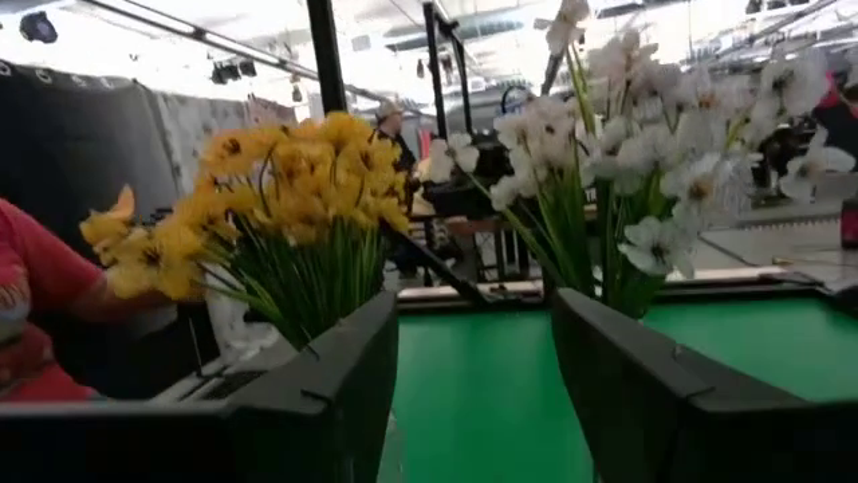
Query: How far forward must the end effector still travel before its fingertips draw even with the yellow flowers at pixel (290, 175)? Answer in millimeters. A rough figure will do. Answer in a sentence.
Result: Counting only the direction the gripper points, the yellow flowers at pixel (290, 175) are ahead of the jaw tips by 181mm.
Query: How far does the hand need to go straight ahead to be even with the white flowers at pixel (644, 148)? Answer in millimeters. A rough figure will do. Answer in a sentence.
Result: In the pointing direction, the distance still to close between the jaws and the white flowers at pixel (644, 148) is 162mm.
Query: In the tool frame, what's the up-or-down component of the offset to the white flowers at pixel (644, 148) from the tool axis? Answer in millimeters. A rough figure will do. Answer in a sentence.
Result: Relative to where the jaws point in the wrist view, the white flowers at pixel (644, 148) are 17mm up.
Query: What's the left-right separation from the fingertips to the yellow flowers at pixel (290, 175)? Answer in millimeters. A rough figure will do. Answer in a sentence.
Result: The lateral offset of the yellow flowers at pixel (290, 175) from the gripper fingertips is 99mm left.
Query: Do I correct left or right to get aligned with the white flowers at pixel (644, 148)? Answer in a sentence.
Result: To grasp the white flowers at pixel (644, 148), the jaws have to slide right.
